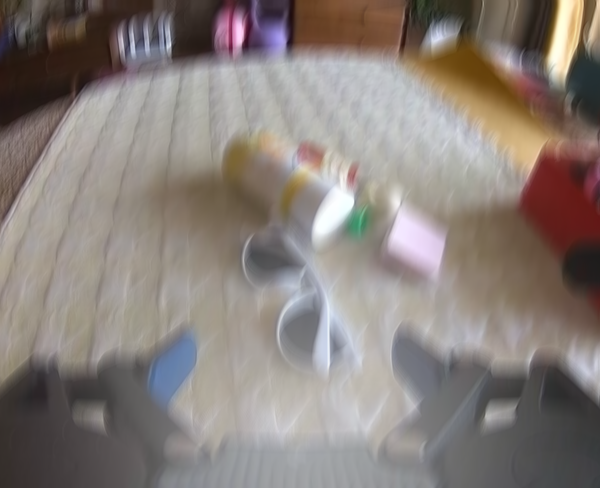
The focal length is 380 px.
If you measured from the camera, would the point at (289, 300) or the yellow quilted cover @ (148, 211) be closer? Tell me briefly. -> That's the point at (289, 300).
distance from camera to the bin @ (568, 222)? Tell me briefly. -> It's 27 centimeters away.
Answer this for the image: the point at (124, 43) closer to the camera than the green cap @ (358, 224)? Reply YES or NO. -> NO
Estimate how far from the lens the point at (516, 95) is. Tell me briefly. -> I'd say 53 centimeters.
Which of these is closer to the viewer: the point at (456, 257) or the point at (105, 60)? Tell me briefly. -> That would be the point at (456, 257).
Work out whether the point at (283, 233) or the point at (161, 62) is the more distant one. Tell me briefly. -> Farther: the point at (161, 62)
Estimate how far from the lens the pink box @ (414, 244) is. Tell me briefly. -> 25 centimeters or so.
